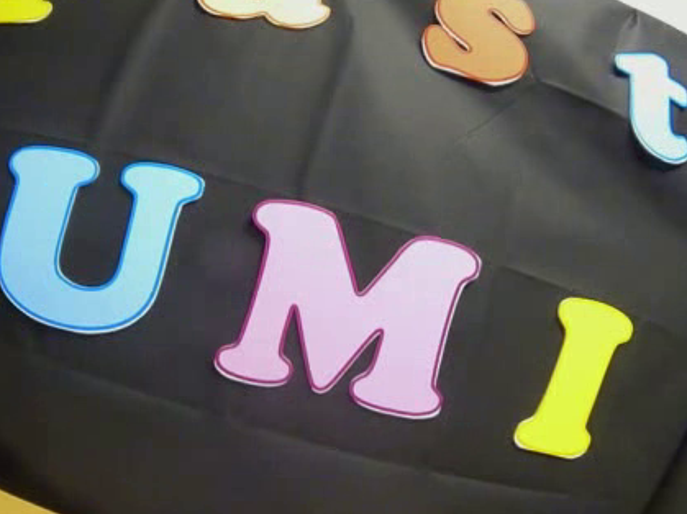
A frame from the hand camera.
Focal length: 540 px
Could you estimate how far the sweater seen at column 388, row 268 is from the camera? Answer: The camera can't see the sweater from here.
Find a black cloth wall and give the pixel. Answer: column 192, row 436
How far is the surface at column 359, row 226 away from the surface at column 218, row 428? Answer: Straight line: 42.2 cm.
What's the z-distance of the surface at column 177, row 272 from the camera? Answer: Close to 80.5 cm.
